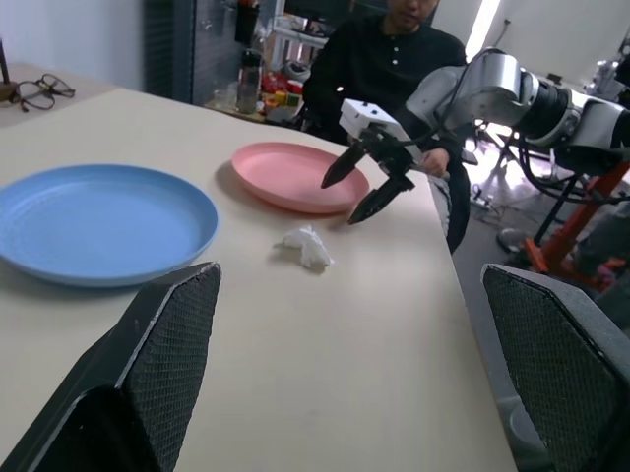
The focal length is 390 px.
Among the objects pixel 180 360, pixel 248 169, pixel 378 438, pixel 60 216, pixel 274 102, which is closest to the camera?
pixel 180 360

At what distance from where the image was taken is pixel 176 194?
16.09 inches

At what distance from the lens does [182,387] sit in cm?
7.7

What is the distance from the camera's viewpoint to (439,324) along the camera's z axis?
1.167 ft

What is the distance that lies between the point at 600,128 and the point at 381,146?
8.75 inches

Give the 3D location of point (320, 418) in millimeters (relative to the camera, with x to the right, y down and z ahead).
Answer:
(2, 115, 247)

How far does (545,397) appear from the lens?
76 mm

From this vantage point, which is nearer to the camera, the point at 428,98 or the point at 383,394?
the point at 383,394

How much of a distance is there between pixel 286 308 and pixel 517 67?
333mm

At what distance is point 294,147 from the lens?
0.602 metres

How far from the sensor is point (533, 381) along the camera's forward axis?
79 millimetres

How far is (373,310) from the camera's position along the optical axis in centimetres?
35.0

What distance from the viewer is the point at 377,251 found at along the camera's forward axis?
43.7 centimetres

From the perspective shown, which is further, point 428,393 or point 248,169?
point 248,169

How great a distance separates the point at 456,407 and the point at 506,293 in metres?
0.227

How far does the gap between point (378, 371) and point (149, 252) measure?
216 mm

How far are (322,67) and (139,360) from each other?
133.3 cm

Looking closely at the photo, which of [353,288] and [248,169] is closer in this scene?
[353,288]

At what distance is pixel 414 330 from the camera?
1.120ft

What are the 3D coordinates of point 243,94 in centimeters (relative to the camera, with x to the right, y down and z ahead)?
(-22.9, -45.1, 121.0)

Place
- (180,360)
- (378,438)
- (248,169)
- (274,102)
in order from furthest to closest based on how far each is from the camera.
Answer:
(274,102) → (248,169) → (378,438) → (180,360)

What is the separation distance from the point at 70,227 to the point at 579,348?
38.0 cm

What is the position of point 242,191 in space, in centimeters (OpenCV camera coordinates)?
(-9.1, -5.8, 47.7)
